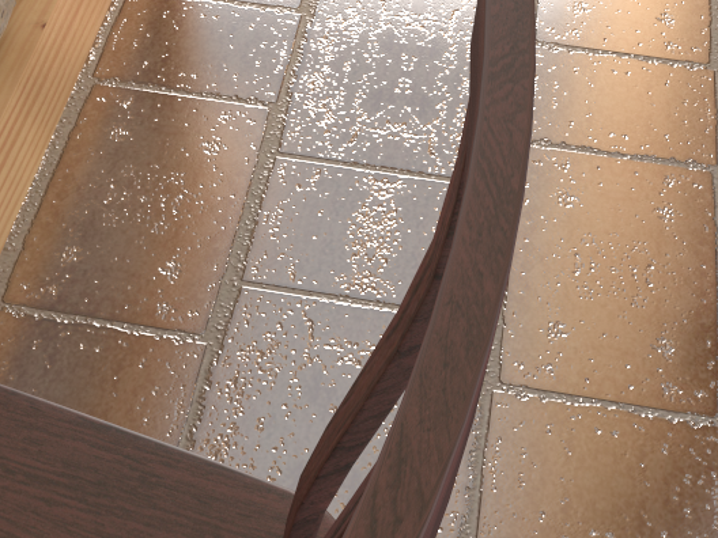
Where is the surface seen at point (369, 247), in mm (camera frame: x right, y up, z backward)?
(17, 36, -2066)

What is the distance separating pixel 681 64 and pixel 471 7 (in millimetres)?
432

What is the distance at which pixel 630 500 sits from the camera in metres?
1.79

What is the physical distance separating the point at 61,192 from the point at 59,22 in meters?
0.31

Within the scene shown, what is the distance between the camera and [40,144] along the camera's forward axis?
214 centimetres

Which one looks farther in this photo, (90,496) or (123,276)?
(123,276)

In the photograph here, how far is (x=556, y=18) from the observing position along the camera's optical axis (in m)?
2.46

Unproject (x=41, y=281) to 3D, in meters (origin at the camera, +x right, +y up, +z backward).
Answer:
(-0.53, -0.02, -1.99)

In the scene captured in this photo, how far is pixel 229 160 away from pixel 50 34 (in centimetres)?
38

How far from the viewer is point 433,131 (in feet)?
7.37

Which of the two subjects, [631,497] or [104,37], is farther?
[104,37]

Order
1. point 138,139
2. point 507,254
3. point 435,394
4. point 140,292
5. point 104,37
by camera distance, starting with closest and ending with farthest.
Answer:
point 435,394 → point 507,254 → point 140,292 → point 138,139 → point 104,37

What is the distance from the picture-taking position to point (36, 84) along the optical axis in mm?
2069

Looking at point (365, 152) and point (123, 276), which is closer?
point (123, 276)

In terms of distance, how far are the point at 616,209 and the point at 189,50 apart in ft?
2.86

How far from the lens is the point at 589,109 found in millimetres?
2301

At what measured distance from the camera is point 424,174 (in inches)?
85.8

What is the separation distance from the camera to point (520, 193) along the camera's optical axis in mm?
382

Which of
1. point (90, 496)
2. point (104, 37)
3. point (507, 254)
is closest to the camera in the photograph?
point (507, 254)

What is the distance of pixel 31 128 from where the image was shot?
2082 mm

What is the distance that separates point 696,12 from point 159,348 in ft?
4.35

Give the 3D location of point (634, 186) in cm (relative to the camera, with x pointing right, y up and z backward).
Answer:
(49, 15, -218)

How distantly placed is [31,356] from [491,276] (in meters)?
1.64
